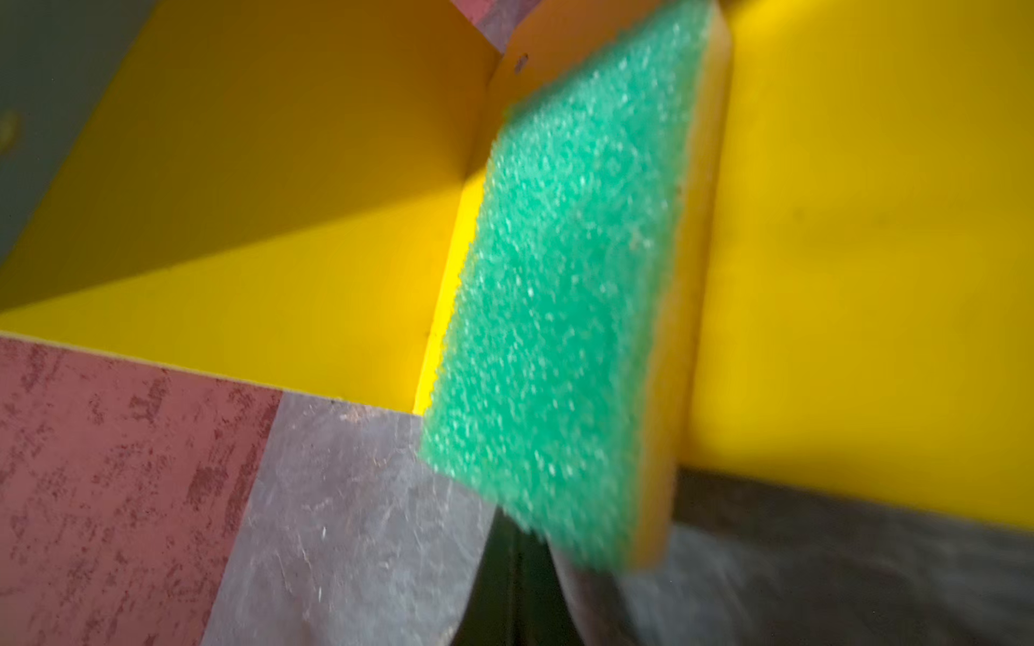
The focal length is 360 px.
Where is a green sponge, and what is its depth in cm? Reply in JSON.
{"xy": [561, 386], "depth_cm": 8.1}
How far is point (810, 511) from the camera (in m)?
0.066
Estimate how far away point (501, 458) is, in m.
0.088
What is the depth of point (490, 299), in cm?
10.8
